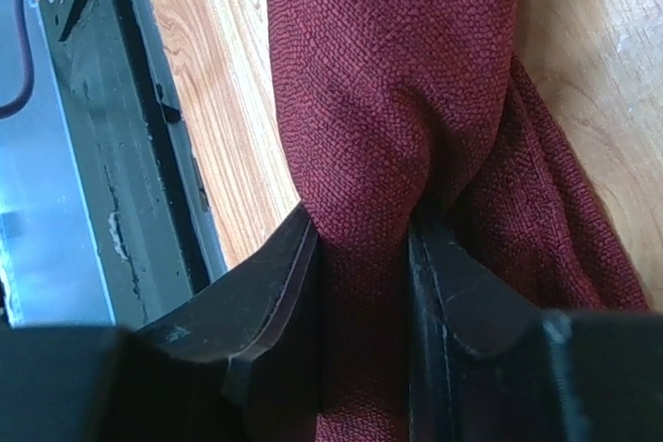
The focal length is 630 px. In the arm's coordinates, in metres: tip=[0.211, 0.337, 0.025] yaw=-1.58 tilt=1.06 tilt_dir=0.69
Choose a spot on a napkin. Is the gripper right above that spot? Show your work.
Napkin: pixel (393, 12)
Spot straight below the gripper: (409, 201)
Offset right in the picture ≈ 0.028 m (as if seen from straight overhead; perspective puts the point's pixel left of the landing spot)
Offset up in the picture ≈ 0.045 m
Picture right, in the arm's axes = (cos(yaw), sin(yaw)) = (cos(-1.58), sin(-1.58)) = (-0.009, -1.000)
Picture up, in the arm's axes = (-sin(yaw), cos(yaw)) = (1.000, -0.009)
Move = offset right * picture right + offset up * picture up = 0.028 * (-0.009, -1.000) + 0.045 * (1.000, -0.009) = (0.045, -0.028) m
Target = tip + move = (0.211, 0.337) + (0.045, -0.028) = (0.256, 0.309) m
Length of the move = sqrt(0.045^2 + (-0.028)^2) = 0.053 m
Lined up (within 0.02 m)? 0.053 >= 0.02, so no
